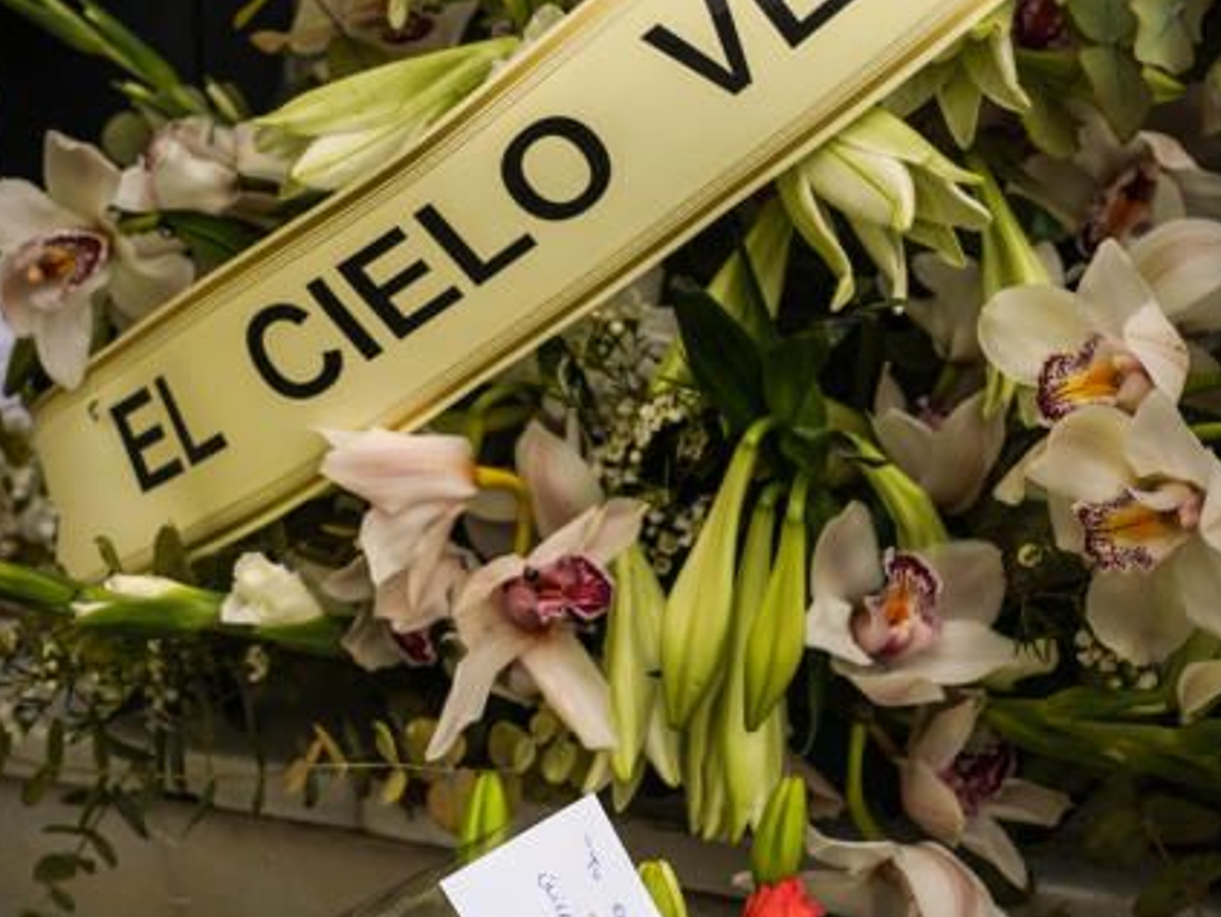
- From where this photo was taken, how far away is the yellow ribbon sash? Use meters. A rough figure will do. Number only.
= 1.2
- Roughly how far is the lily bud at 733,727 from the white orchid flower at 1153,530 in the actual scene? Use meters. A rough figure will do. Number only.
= 0.2
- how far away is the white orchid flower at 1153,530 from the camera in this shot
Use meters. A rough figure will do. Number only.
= 1.1
